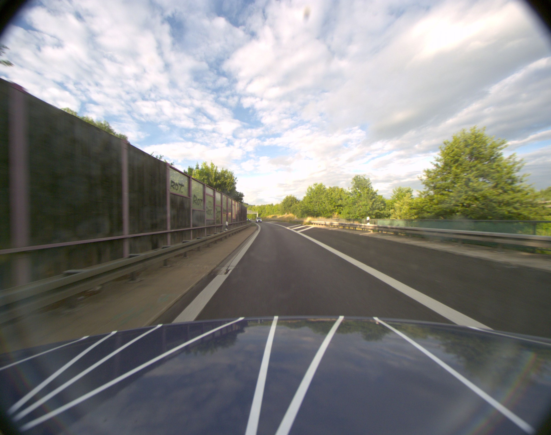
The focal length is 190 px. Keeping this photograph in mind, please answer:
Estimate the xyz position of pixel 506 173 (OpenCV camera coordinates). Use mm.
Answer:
(12591, -2553, 10620)

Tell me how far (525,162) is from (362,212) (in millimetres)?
19834

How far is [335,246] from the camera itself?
9123mm

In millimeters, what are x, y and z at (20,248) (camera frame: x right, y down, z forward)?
(-3801, 434, 2876)

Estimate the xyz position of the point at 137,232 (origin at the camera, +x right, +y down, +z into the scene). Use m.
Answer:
(-3.81, 0.34, 5.29)

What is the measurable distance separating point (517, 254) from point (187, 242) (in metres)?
11.5

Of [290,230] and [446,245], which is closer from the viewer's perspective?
[446,245]

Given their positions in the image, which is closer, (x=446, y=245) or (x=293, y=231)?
(x=446, y=245)

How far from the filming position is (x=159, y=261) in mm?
4961

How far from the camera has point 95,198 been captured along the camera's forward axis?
405 centimetres

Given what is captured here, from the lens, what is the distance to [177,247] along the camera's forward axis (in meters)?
6.65

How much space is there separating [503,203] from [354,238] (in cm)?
836

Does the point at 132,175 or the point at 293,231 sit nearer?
the point at 132,175

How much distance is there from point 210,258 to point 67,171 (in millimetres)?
5065

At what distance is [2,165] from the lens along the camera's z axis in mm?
2677

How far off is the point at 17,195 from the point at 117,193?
179 cm

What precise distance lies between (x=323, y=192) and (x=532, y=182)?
36484 mm

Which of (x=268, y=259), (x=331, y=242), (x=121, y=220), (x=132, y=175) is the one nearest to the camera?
(x=121, y=220)

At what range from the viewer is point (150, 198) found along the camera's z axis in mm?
5874

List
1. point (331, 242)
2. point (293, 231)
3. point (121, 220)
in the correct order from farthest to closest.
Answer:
point (293, 231) > point (331, 242) > point (121, 220)

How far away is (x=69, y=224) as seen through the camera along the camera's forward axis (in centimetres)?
354

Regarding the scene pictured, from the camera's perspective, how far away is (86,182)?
385 centimetres

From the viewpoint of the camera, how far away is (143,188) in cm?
552
